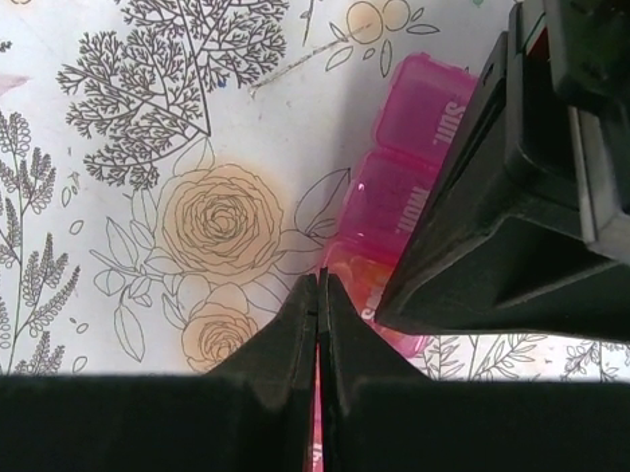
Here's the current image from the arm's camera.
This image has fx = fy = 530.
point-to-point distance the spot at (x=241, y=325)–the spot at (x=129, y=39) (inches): 3.8
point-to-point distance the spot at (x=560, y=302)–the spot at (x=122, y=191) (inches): 5.1
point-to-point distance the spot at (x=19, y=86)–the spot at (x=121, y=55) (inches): 1.3
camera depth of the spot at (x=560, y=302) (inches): 4.4
